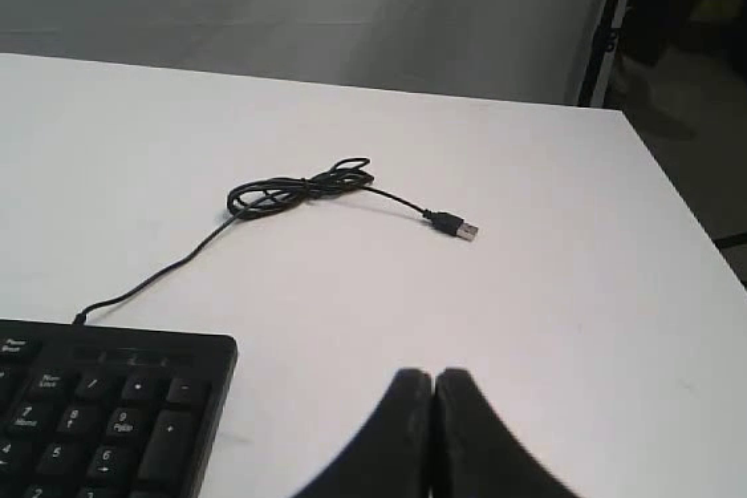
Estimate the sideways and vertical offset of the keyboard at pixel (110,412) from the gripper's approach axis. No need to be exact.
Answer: left: 131 millimeters / down: 81 millimeters
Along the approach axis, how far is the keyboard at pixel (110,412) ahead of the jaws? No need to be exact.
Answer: 139 millimeters
